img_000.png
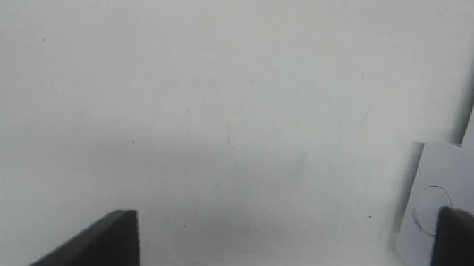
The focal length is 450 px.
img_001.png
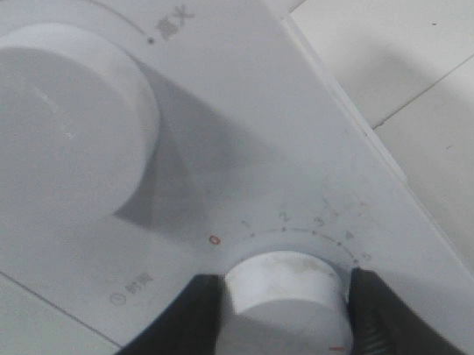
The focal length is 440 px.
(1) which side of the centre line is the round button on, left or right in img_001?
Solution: left
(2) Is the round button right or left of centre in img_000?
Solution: right
